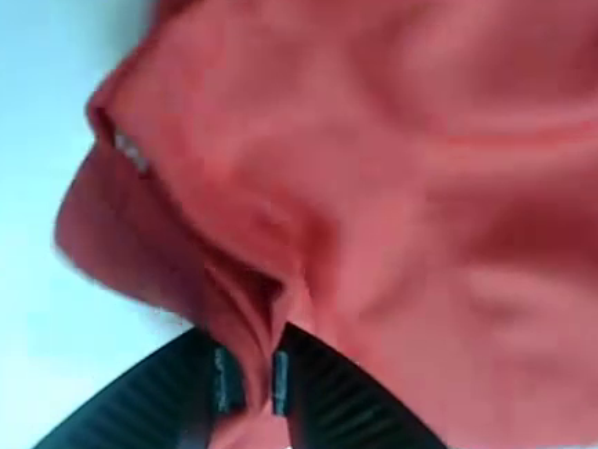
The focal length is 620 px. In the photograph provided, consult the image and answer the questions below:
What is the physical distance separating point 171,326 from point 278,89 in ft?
0.225

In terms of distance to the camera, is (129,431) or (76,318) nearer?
(129,431)

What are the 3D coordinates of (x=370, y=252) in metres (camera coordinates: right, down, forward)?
(0.017, 0.006, 0.145)

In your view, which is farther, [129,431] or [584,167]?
[584,167]

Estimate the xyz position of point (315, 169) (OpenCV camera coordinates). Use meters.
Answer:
(0.004, -0.012, 0.139)

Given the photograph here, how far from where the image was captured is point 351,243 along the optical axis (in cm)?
14.4

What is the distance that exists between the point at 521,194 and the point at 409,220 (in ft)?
0.088

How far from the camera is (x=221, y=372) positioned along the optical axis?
4.65 inches

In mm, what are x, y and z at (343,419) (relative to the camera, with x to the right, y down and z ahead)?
(7, 31, 98)

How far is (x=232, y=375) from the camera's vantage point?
12.0 cm

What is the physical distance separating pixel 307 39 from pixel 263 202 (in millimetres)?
36

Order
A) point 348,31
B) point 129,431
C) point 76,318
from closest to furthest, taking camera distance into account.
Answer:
point 129,431, point 348,31, point 76,318

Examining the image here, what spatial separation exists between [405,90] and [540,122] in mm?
31

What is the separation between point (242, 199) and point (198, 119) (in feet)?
0.064

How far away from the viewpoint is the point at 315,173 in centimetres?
13.9

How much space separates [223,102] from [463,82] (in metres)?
0.052

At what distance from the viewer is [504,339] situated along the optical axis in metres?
0.156

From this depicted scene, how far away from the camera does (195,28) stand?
128mm

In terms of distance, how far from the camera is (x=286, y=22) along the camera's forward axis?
0.429 feet

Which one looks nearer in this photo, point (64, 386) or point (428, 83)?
point (428, 83)

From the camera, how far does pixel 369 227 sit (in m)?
0.144

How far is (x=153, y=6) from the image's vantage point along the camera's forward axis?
129mm

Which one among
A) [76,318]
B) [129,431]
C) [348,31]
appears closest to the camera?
[129,431]
